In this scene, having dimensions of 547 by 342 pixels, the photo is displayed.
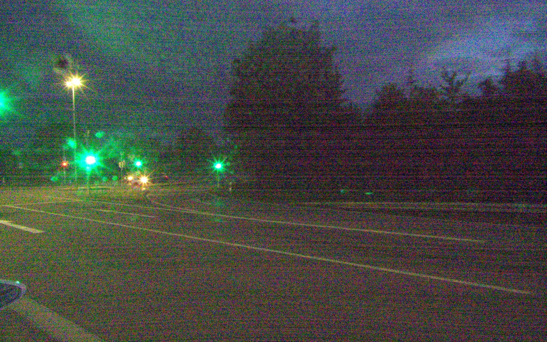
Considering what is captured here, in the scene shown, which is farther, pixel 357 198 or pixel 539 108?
pixel 357 198

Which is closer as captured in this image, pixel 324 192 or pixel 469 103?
pixel 469 103

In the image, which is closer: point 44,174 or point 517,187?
point 517,187

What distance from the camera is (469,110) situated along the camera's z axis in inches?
560

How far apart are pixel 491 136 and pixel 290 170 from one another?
507 inches

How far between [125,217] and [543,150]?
1868cm

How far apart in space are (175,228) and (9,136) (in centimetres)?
4531

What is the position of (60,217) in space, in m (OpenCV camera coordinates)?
(-7.83, 1.44, 10.26)

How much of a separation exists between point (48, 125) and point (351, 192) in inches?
2273

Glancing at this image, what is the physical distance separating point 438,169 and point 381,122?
19.1ft

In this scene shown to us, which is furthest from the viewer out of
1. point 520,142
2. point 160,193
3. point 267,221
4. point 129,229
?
point 160,193

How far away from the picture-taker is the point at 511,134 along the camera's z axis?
13.6 meters

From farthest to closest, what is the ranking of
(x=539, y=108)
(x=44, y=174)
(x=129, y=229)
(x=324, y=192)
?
(x=44, y=174)
(x=324, y=192)
(x=539, y=108)
(x=129, y=229)

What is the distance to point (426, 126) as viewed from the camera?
15494 mm

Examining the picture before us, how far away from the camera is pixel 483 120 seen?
583 inches

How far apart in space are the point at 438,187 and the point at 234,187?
18367 mm

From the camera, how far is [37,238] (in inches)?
271

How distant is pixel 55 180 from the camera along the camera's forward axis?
42.9 meters

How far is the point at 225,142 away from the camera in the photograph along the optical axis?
25412 millimetres

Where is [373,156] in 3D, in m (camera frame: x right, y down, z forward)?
(6.50, -1.26, 18.34)

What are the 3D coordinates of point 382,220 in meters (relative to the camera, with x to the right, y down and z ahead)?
(4.01, 1.58, 10.36)

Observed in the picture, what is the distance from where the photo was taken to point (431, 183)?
15.5 meters

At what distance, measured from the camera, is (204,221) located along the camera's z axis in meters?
9.75
